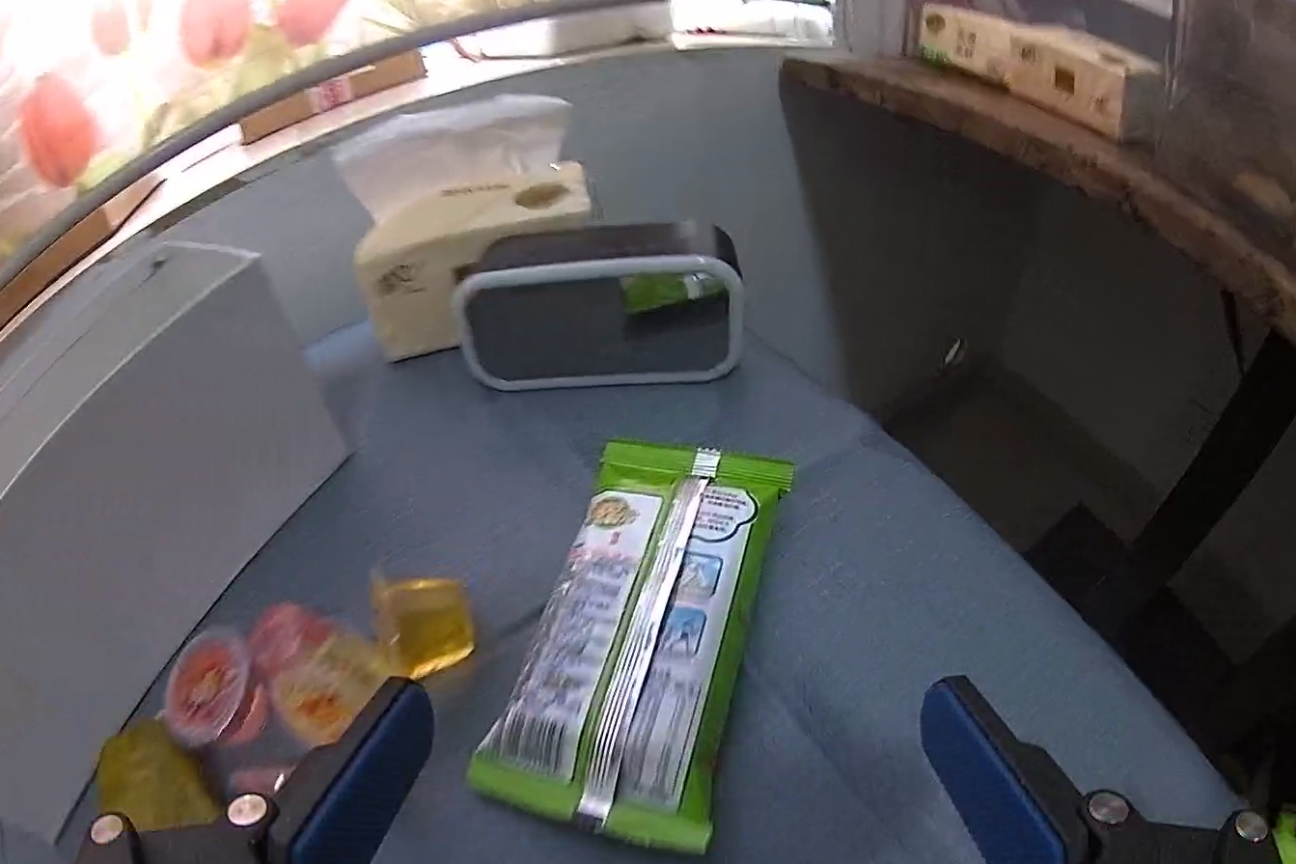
Which lies at the greater depth: the tissue box at pixel x=410, y=258 or the green snack packet at pixel x=608, y=733?
(A) the tissue box
(B) the green snack packet
(A) the tissue box
For a 4 cm opening, is the green snack packet at pixel x=608, y=733 narrow enough?
(A) Yes
(B) No
(B) No
